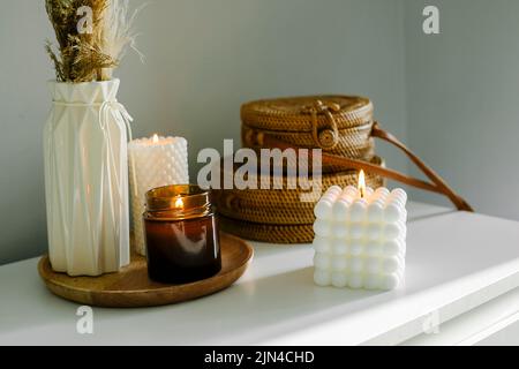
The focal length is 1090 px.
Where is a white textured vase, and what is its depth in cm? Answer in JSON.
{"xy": [88, 179], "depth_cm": 107.2}
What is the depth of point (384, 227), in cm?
106.0
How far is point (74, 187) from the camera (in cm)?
107.0
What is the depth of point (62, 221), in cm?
108.5
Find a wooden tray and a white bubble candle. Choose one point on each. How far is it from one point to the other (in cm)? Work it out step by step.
Wooden tray: at (140, 281), depth ~ 107.4 cm
White bubble candle: at (360, 238), depth ~ 106.8 cm
Difference across the image ~ 22.0 cm
Depth difference = 107.4 - 106.8 = 0.6 cm
Total distance = sqrt(difference across the image**2 + depth difference**2) = sqrt(22.0**2 + 0.6**2) = 22.0 cm
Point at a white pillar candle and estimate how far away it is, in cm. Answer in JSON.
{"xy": [153, 174], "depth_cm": 114.6}
